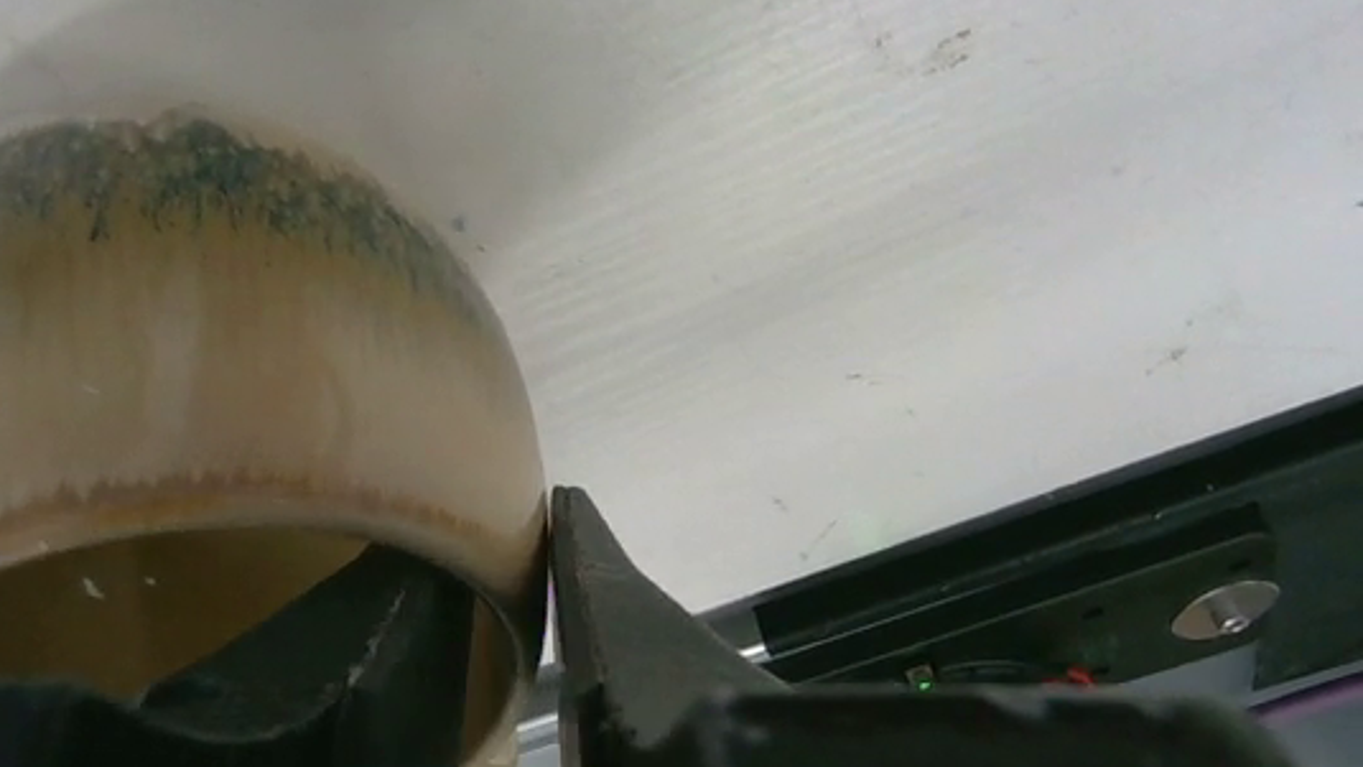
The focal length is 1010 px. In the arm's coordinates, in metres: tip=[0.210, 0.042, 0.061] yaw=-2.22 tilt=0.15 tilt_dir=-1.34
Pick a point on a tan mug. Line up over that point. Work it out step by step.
Tan mug: at (103, 383)
Going straight down, the gripper lands at: (509, 503)
Error right in the picture ≈ -0.036 m
Error up in the picture ≈ 0.054 m
Picture right, in the arm's axes = (cos(yaw), sin(yaw)) = (cos(-2.22), sin(-2.22)) = (-0.605, -0.797)
Picture up, in the arm's axes = (-sin(yaw), cos(yaw)) = (0.797, -0.605)
Move = error right × picture right + error up × picture up = -0.036 × (-0.605, -0.797) + 0.054 × (0.797, -0.605) = (0.065, -0.004) m
New position = tip + move = (0.210, 0.042) + (0.065, -0.004) = (0.275, 0.038) m
Length of the move = √(0.065² + (-0.004)²) = 0.065 m
Already lined up (within 0.02 m)? 0.065 ≥ 0.02, so no
